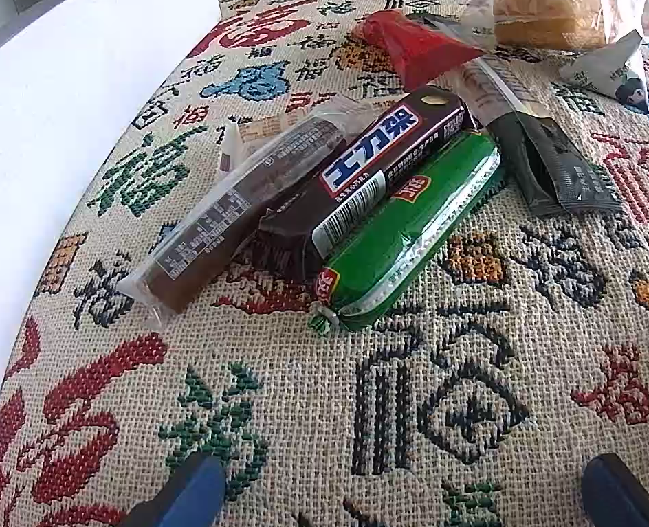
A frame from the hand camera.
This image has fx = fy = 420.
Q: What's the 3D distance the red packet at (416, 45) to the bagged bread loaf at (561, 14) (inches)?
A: 3.6 inches.
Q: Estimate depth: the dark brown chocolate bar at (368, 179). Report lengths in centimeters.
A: 14.4 centimeters.
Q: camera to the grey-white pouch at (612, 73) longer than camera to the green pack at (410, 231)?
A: Yes.
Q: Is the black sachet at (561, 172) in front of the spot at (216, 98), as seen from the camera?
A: Yes.
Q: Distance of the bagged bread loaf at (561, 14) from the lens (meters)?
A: 0.190 meters.
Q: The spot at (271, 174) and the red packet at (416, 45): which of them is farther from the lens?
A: The red packet at (416, 45).
